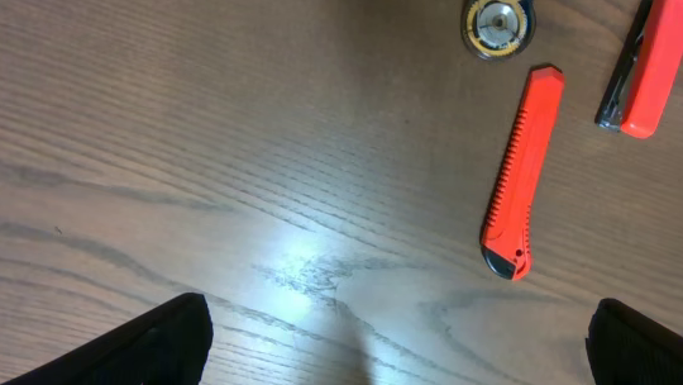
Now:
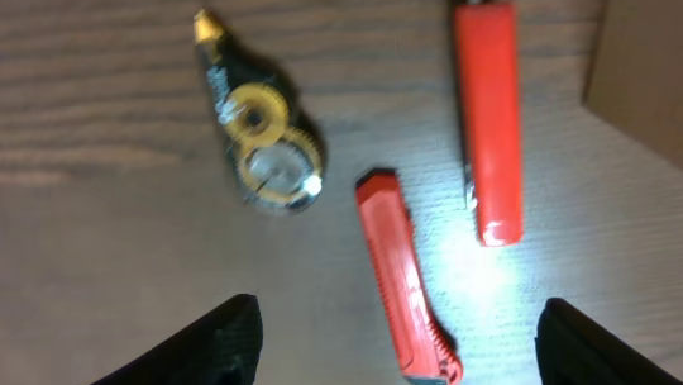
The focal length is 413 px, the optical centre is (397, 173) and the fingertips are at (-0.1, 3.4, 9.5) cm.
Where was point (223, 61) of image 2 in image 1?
out of view
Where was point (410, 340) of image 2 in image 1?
[510, 213]
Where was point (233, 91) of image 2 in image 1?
out of view
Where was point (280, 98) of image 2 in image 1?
out of view
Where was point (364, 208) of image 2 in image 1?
[532, 86]
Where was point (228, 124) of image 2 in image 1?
out of view
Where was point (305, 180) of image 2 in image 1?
[504, 45]
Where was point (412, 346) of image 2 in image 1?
[508, 220]
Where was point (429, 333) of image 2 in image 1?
[525, 215]
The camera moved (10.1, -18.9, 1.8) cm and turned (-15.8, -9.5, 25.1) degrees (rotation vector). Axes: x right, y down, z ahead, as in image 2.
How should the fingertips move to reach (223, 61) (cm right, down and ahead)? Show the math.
In image 1: out of view, so can't triangulate
Depth by eye ~ 17.8 cm
Right of the camera = (x - centre x) * depth / focal length = (223 - 397) * 17.8 / 413 = -7.5 cm
Down from the camera = (y - centre y) * depth / focal length = (61 - 173) * 17.8 / 413 = -4.8 cm
Offset = (right, down, depth) - fingertips = (-7.5, -4.8, 17.8) - (-0.1, 3.4, 9.5) = (-7.4, -8.2, 8.3) cm
If I closed now, would that point be between the fingertips? no
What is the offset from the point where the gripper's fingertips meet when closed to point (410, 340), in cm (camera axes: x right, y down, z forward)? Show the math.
In image 1: (510, 213)
Lens distortion: small
With the camera's turn undone = (510, 213) rotated by (15.8, 9.5, -25.1) degrees = (572, 27)
Parallax in y = 27 - 340 = -313 px
Pixels from centre = 27 - 173 = -146 px
Depth = (focal length * move down - pixels from centre * move ahead) / parallax = (413 * (-18.9) - (-146) * 1.8) / (-313) = (-7805.7 - (-262.8)) / (-313) = -7542.9 / (-313) = 24.1 cm
Right of the camera = (x - centre x) * depth / focal length = (410 - 397) * 24.1 / 413 = 0.8 cm
Down from the camera = (y - centre y) * depth / focal length = (340 - 173) * 24.1 / 413 = 9.7 cm
Offset = (right, down, depth) - fingertips = (0.8, 9.7, 24.1) - (-0.1, 3.4, 9.5) = (0.9, 6.3, 14.6) cm
If I closed now, would that point be between the fingertips? no
